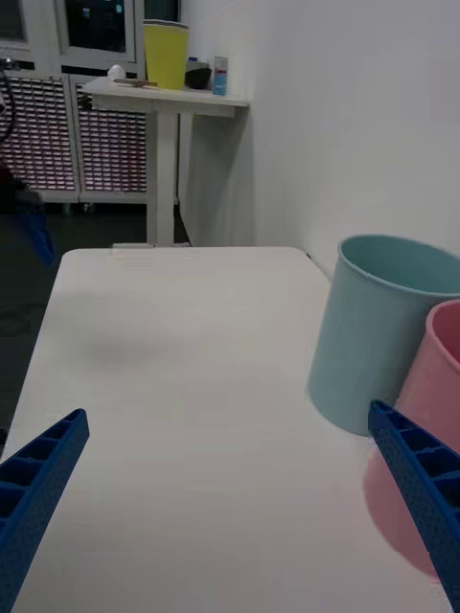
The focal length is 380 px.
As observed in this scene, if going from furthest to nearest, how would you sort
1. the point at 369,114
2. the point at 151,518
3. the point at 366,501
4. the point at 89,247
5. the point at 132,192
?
the point at 132,192 → the point at 89,247 → the point at 369,114 → the point at 366,501 → the point at 151,518

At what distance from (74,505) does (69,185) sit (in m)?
3.776

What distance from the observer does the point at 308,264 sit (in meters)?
0.938

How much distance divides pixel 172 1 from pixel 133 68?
0.627 meters

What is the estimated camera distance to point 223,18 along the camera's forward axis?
167.8cm

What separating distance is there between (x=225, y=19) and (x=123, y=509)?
1.974 metres

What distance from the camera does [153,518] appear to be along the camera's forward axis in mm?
380

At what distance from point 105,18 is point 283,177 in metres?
3.288

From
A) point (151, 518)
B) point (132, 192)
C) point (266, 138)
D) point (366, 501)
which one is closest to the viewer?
point (151, 518)

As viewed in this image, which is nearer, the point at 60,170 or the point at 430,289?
the point at 430,289

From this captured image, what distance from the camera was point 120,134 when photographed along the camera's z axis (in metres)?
3.463

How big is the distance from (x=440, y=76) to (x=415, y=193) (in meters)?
0.165

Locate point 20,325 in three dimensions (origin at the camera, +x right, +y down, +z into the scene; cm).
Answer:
(-113.4, 8.7, 206.6)

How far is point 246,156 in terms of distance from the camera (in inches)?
57.60

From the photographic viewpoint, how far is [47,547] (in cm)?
34.8

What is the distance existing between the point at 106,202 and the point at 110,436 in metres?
3.693

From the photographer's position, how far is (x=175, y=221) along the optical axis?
336.0cm

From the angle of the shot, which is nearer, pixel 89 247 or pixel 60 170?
pixel 89 247

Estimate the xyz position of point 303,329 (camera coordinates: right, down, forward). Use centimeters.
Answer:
(14.2, 3.6, 69.5)

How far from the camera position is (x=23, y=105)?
3.225 m

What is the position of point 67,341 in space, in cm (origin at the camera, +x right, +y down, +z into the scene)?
(-25.5, 5.2, 60.6)

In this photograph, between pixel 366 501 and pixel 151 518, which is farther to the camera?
pixel 366 501

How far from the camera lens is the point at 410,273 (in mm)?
513
